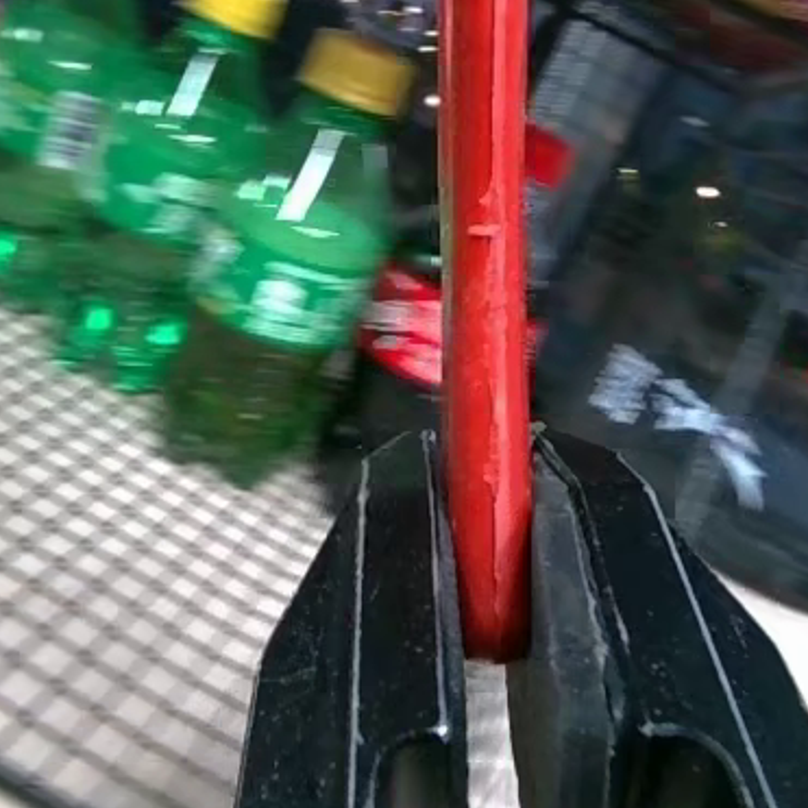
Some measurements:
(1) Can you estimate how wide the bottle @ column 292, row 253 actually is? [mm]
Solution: Just about 54 mm.
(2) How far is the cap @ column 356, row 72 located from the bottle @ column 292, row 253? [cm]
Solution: About 5.9 cm, straight-line.
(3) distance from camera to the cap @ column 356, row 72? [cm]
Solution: The depth is 26.1 cm.
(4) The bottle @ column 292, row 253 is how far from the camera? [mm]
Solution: Somewhere near 268 mm.
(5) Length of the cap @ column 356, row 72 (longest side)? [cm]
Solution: close to 3.2 cm
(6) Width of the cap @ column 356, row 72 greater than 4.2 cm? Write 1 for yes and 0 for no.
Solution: 0
